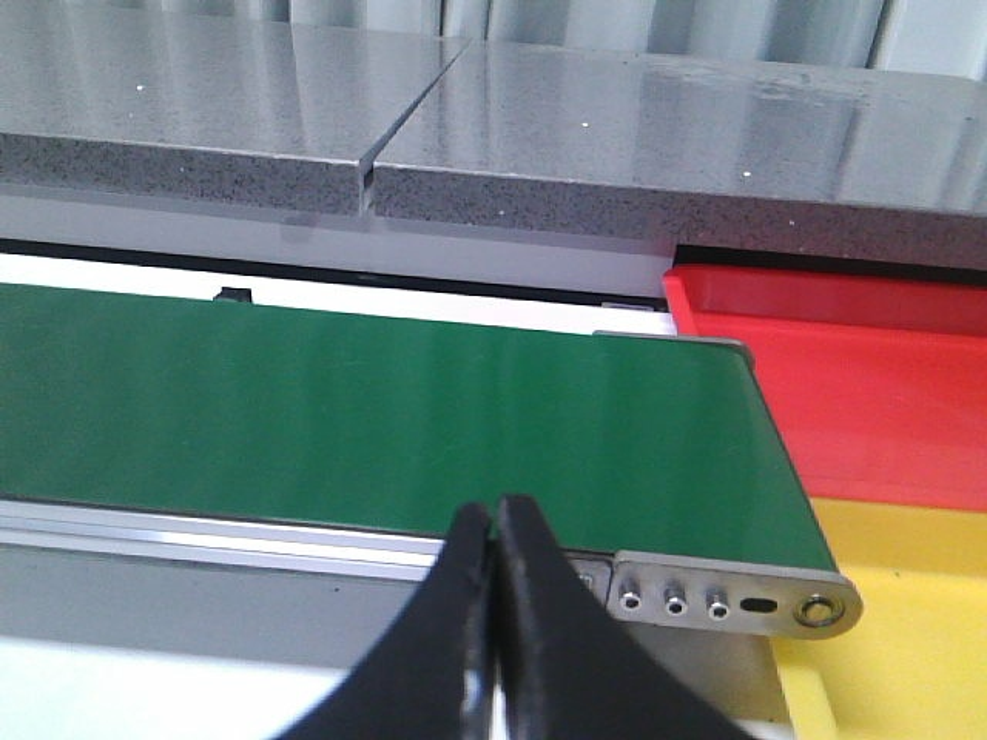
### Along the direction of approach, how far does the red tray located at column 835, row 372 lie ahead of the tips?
About 36.4 centimeters along the axis.

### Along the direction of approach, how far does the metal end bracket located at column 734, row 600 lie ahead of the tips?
About 10.8 centimeters along the axis.

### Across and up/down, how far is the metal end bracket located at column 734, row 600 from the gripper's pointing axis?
It's 7.7 centimeters right and 9.3 centimeters down in the gripper's frame.

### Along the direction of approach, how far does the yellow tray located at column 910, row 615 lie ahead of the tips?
About 16.6 centimeters along the axis.

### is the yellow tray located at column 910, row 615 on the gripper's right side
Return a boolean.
true

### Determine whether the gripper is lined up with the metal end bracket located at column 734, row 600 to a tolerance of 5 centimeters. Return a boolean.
false

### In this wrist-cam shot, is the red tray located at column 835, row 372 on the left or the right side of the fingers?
Right, that's it.

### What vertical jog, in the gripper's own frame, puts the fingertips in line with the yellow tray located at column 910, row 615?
The TCP, moving up or down in the gripper's frame to center on the yellow tray located at column 910, row 615, needs to go 14.6 centimeters down.

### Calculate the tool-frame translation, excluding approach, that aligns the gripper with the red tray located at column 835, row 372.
The alignment correction needed for the red tray located at column 835, row 372 in gripper coordinates is 21.9 centimeters right and 11.5 centimeters down.

